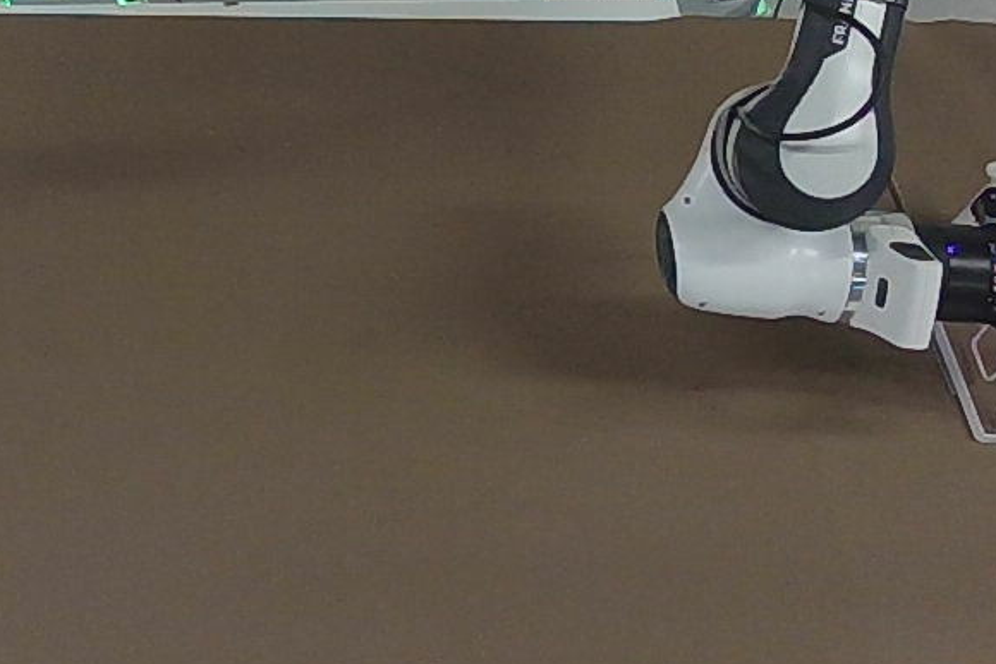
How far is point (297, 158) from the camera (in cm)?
112.0
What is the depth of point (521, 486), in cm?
91.6
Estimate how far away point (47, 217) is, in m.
1.07
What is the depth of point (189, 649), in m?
0.83
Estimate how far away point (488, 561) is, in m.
0.88
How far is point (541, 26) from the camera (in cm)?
124.3
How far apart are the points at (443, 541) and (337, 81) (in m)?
0.53
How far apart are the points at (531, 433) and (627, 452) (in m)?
0.09
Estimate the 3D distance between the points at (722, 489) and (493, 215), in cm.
34.1
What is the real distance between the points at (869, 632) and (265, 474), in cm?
50.7
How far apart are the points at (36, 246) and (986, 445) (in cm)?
90.4
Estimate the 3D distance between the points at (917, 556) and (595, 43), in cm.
62.9
